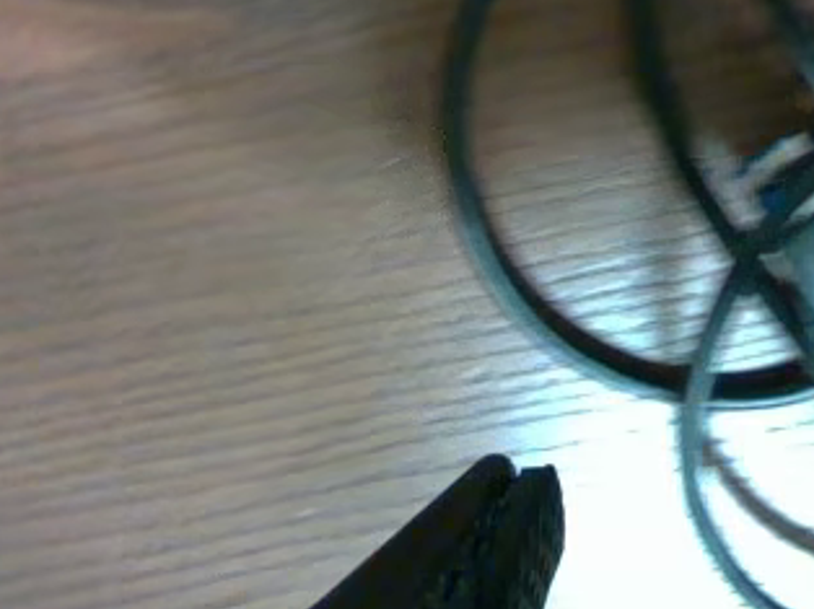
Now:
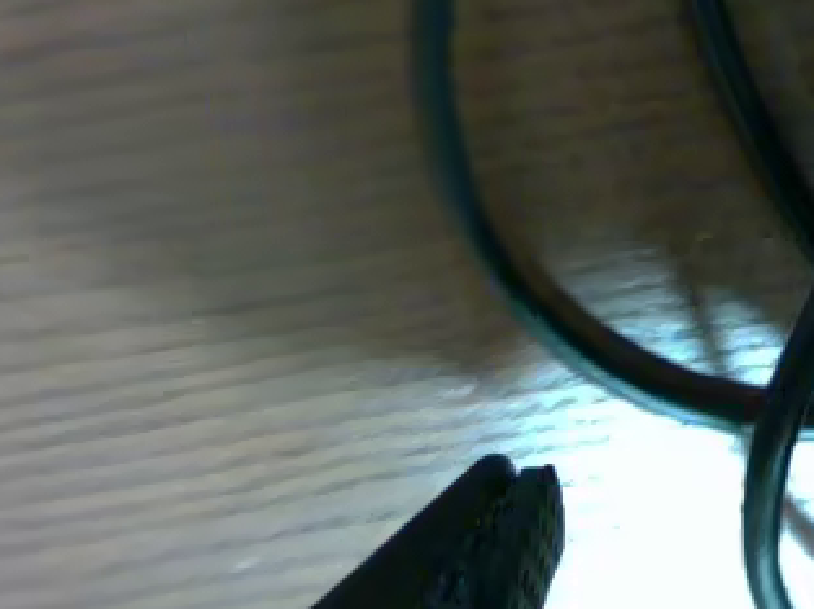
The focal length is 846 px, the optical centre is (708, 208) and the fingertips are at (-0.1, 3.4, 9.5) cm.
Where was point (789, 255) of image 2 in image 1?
[718, 267]
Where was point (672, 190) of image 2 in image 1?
[629, 219]
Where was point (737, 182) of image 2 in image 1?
[676, 213]
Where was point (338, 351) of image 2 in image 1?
[379, 343]
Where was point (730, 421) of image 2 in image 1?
[676, 393]
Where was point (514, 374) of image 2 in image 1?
[514, 360]
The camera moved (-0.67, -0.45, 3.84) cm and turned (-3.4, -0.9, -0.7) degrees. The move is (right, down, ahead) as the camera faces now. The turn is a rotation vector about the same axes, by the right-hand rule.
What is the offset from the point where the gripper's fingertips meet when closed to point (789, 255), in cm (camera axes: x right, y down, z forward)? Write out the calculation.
In image 1: (718, 267)
Lens distortion: small
Corrected for the turn = (718, 267) rotated by (3.4, 0.9, 0.7) degrees = (731, 217)
Parallax in x = 731 − 789 = -58 px
Pixels from centre = 731 − 708 = 23 px
Depth = (focal length × move right − pixels from centre × move ahead) / parallax = (846 × (-0.67) − 23 × 3.84) / (-58) = (-566.82 − 88.32) / (-58) = -655.14 / (-58) = 11.3 cm
Right of the camera = (x − centre x) × depth / focal length = (789 − 708) × 11.3 / 846 = 1.1 cm
Down from the camera = (y − centre y) × depth / focal length = (255 − 208) × 11.3 / 846 = 0.6 cm
Offset = (right, down, depth) − fingertips = (1.1, 0.6, 11.3) − (-0.1, 3.4, 9.5) = (1.2, -2.8, 1.8) cm
Between the fingers? no
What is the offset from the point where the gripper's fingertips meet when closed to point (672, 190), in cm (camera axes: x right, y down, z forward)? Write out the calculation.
In image 1: (629, 219)
Lens distortion: small
Corrected for the turn = (629, 219) rotated by (3.4, 0.9, 0.7) degrees = (642, 168)
Parallax in x = 642 − 672 = -30 px
Pixels from centre = 642 − 708 = -66 px
Depth = (focal length × move right − pixels from centre × move ahead) / parallax = (846 × (-0.67) − (-66) × 3.84) / (-30) = (-566.82 − (-253.44)) / (-30) = -313.38 / (-30) = 10.4 cm
Right of the camera = (x − centre x) × depth / focal length = (672 − 708) × 10.4 / 846 = -0.4 cm
Down from the camera = (y − centre y) × depth / focal length = (190 − 208) × 10.4 / 846 = -0.2 cm
Offset = (right, down, depth) − fingertips = (-0.4, -0.2, 10.4) − (-0.1, 3.4, 9.5) = (-0.3, -3.6, 0.9) cm
Between the fingers? no
